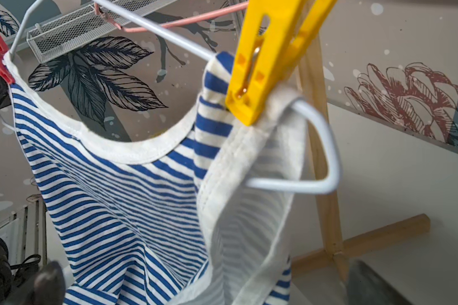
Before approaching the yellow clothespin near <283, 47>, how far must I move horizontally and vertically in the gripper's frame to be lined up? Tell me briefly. You'd move 0.021 m right and 0.069 m up.
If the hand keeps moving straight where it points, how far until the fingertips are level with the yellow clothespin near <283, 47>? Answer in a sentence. The forward distance from the fingertips along the gripper's pointing direction to the yellow clothespin near <283, 47> is 0.013 m.
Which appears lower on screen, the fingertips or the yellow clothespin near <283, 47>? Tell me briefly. In the photo, the fingertips appear lower than the yellow clothespin near <283, 47>.
